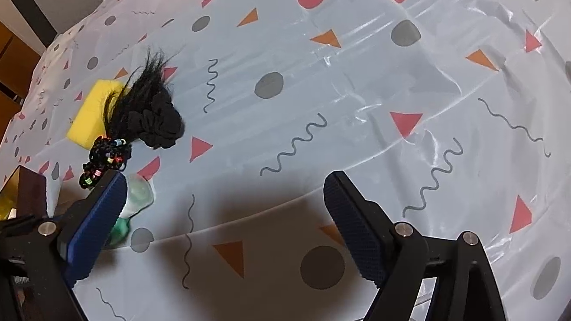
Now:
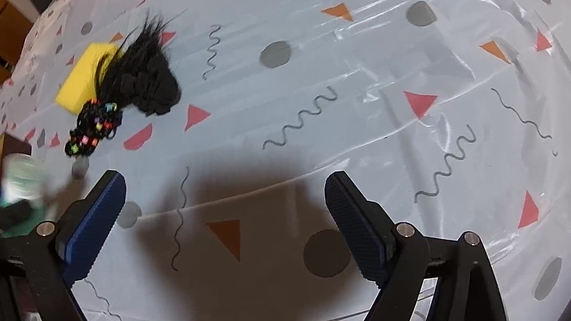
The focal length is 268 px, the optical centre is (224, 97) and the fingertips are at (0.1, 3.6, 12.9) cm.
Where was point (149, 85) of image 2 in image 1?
[154, 121]
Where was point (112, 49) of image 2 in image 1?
[118, 86]
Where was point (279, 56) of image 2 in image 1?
[273, 87]
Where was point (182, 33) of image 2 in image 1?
[183, 67]
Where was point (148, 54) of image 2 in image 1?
[152, 91]
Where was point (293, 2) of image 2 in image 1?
[284, 32]
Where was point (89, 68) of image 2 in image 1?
[97, 105]
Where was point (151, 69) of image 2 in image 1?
[155, 107]
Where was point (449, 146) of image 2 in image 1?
[436, 161]
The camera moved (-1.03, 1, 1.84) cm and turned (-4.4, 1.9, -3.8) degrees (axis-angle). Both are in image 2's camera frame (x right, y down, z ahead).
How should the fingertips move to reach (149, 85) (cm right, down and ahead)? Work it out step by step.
Match in image 1: (154, 121)
Lens distortion: too large to triangulate
Depth by eye ≈ 23.4 cm
Right of the camera ≈ -6.8 cm
Down from the camera ≈ -1.1 cm
From the fingertips = (right, down, depth) - fingertips = (-6.8, -1.1, 23.4) - (0.1, 3.6, 12.9) = (-6.9, -4.7, 10.5) cm
If I closed now, would that point be between the fingertips? no
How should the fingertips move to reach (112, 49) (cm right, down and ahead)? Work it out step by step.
Match in image 1: (118, 86)
Lens distortion: small
With the camera's turn undone = (118, 86) rotated by (4.4, -1.9, 3.8) degrees = (108, 58)
Shift in y = 58 - 49 = 9 px, too small to triangulate
Depth by eye ≈ 30.9 cm
Right of the camera ≈ -14.0 cm
Down from the camera ≈ -6.0 cm
From the fingertips = (right, down, depth) - fingertips = (-14.0, -6.0, 30.9) - (0.1, 3.6, 12.9) = (-14.1, -9.6, 18.0) cm
If I closed now, would that point be between the fingertips? no
